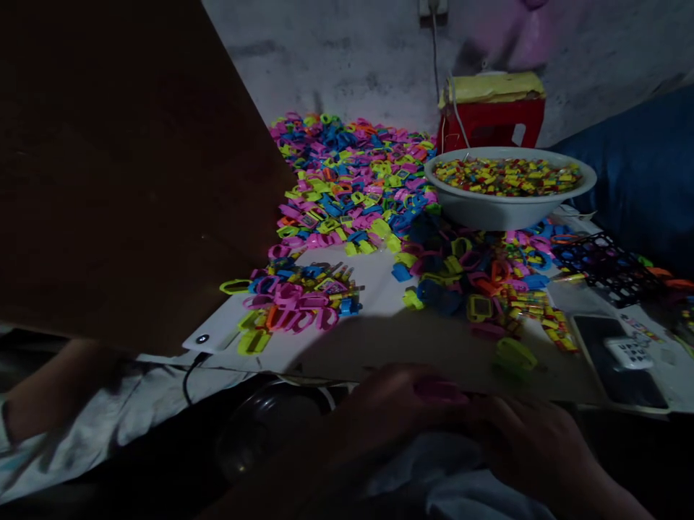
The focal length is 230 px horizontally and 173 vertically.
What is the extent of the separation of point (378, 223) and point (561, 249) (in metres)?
0.422

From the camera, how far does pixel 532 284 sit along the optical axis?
402mm

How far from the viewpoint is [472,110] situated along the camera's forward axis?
583 mm

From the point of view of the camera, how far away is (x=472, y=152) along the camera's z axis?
0.532m

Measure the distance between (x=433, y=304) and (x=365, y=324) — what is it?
0.142 metres

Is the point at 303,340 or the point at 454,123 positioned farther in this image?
the point at 454,123

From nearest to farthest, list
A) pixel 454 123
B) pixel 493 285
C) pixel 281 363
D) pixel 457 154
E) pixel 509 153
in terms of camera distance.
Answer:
pixel 493 285 < pixel 281 363 < pixel 509 153 < pixel 457 154 < pixel 454 123

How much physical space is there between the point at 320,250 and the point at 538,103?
80.7 centimetres

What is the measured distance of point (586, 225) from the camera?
45.8 cm

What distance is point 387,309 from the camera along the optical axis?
17.47 inches

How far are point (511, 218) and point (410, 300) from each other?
1.060 feet

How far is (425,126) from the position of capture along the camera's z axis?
0.985 metres

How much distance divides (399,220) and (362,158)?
0.448 meters

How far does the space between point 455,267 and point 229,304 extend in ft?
1.504

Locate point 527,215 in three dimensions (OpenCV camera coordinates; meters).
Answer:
(0.399, -0.133, 0.431)

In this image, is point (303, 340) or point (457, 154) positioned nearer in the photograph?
point (303, 340)

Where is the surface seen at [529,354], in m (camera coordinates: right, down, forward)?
(0.274, 0.192, 0.294)

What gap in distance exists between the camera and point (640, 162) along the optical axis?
338 millimetres

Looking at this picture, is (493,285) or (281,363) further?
(281,363)

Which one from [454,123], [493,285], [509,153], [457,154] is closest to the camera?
[493,285]

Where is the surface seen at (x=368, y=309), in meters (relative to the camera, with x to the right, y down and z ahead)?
(0.044, 0.130, 0.456)

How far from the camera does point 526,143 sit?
0.580 metres

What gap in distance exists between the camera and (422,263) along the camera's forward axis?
48.9 centimetres
